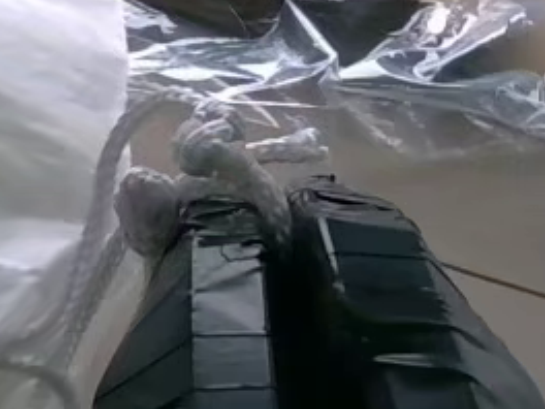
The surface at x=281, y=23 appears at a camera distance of 25.5 centimetres.
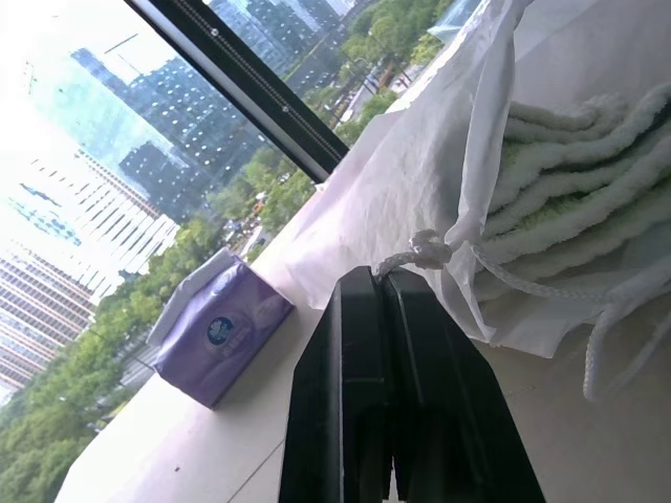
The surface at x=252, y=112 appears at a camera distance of 87.3 centimetres.
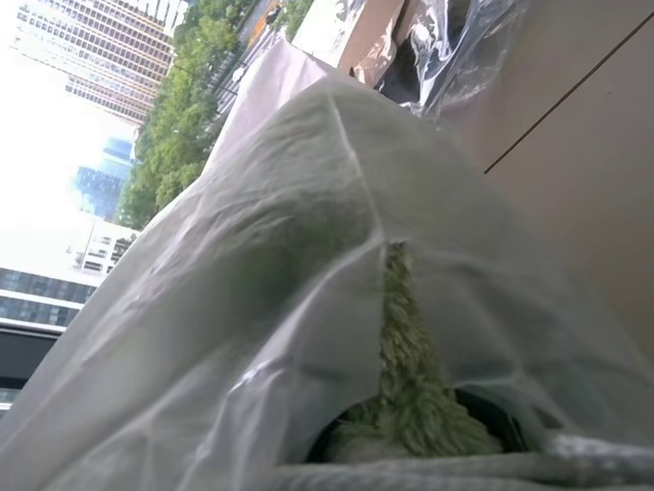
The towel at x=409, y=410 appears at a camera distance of 5.8 centimetres.
